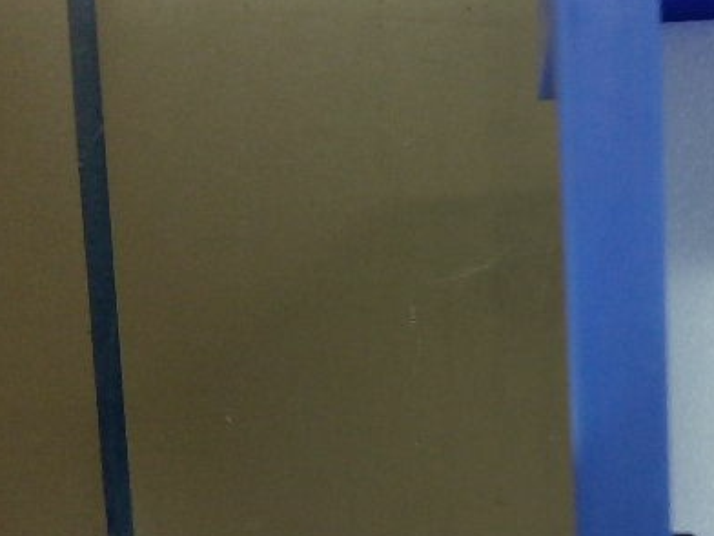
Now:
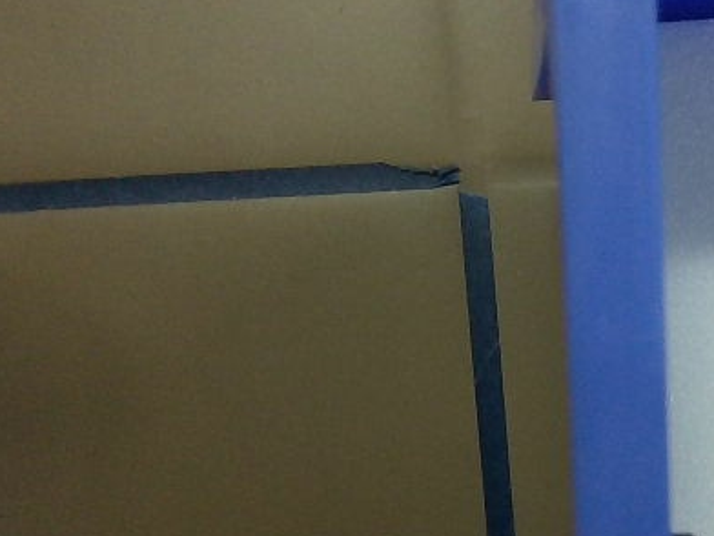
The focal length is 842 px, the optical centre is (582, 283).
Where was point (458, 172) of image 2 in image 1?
out of view
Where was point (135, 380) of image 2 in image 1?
out of view
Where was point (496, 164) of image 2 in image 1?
out of view
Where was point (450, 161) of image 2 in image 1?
out of view
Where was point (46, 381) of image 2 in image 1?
out of view
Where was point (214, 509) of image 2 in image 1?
out of view
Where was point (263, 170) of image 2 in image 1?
out of view
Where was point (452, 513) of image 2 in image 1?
[56, 298]
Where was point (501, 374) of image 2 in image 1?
[105, 163]
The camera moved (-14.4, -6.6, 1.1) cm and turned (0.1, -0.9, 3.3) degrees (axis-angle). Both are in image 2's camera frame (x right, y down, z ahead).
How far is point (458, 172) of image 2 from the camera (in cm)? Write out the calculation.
Same point in image 1: out of view, so can't triangulate
Estimated depth: about 29.2 cm
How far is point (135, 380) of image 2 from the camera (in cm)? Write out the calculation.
Same point in image 1: out of view, so can't triangulate
Estimated depth: about 29.9 cm
